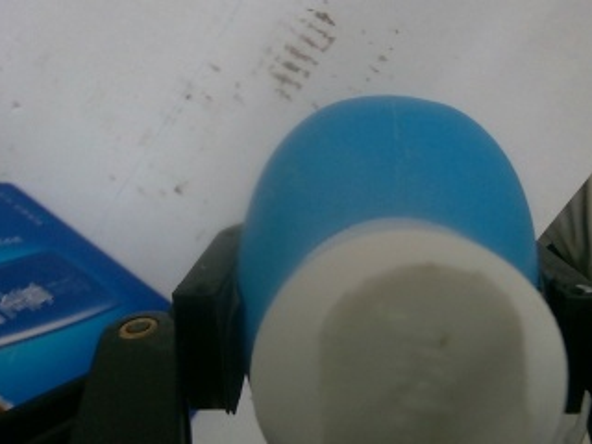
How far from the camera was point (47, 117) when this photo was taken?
355mm

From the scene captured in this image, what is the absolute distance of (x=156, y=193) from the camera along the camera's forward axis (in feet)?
1.139

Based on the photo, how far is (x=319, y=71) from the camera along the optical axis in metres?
0.316

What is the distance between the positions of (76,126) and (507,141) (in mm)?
352

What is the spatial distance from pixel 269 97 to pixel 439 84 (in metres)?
0.134

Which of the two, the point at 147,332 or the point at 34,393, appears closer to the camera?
the point at 147,332

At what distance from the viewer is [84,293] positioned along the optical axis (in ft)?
0.980

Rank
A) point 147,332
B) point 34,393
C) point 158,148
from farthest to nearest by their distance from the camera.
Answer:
point 158,148 → point 34,393 → point 147,332

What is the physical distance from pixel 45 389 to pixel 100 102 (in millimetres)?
227

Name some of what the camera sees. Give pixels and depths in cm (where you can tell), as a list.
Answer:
- blue box [21,285]: 26.7 cm
- white cap [409,352]: 5.7 cm
- bottle [382,174]

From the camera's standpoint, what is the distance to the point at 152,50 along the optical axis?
0.334 m

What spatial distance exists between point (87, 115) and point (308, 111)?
0.185m

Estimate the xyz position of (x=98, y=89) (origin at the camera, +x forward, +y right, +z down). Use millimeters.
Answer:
(345, -162, -109)

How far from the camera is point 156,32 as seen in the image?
13.08 inches

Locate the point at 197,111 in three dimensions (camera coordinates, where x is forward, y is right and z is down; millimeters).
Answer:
(334, -80, -90)

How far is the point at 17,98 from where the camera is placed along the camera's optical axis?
357 mm

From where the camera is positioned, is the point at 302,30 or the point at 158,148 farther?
the point at 158,148

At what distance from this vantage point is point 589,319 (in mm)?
69
